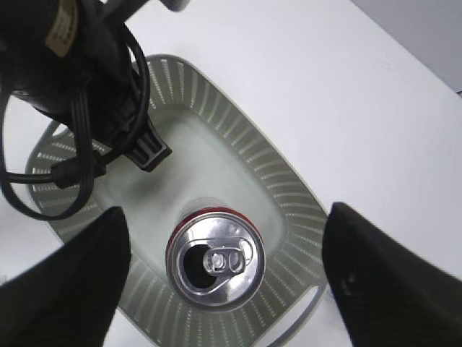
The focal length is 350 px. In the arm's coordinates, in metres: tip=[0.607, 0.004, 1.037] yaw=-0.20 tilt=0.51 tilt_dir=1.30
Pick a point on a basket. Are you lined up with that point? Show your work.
Basket: at (238, 155)
Going straight down, the gripper lands at: (215, 205)
Error right in the picture: about 0.023 m
Error up in the picture: about 0.052 m
Picture right, in the arm's axes = (cos(yaw), sin(yaw)) = (cos(-0.20), sin(-0.20)) = (0.980, -0.199)
Picture up, in the arm's axes = (-sin(yaw), cos(yaw)) = (0.199, 0.980)
Move = error right * picture right + error up * picture up = 0.023 * (0.980, -0.199) + 0.052 * (0.199, 0.980) = (0.033, 0.046) m
Goal = tip + move = (0.607, 0.004) + (0.033, 0.046) = (0.640, 0.050) m
Distance to move = sqrt(0.033^2 + 0.046^2) = 0.057 m
Lined up (within 0.02 m)? 0.057 >= 0.02, so no
